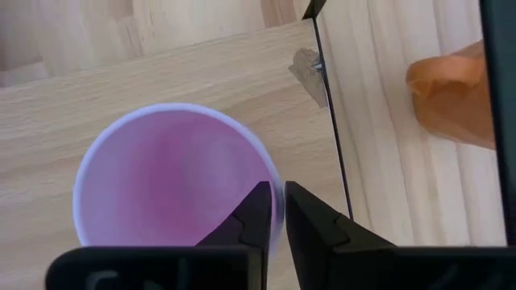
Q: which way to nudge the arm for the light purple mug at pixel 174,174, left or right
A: left
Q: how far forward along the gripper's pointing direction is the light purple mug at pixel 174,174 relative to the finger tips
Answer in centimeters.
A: 4.5
